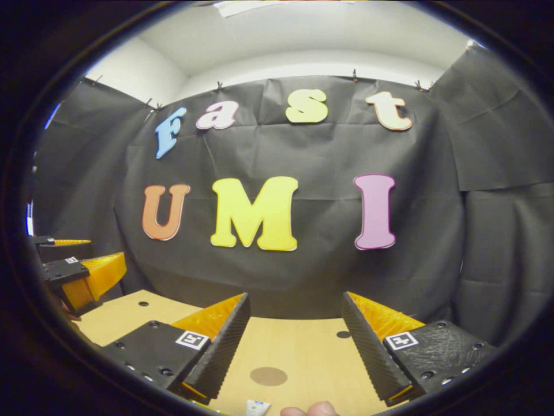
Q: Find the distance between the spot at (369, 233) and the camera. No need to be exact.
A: 61 cm
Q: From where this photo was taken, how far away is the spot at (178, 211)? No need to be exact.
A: 79 cm
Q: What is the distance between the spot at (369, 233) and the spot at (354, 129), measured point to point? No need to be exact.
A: 51 cm
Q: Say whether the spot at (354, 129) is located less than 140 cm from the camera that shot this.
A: yep
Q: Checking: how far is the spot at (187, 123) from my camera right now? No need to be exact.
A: 88 cm
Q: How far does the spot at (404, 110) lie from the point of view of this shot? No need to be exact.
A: 63 cm
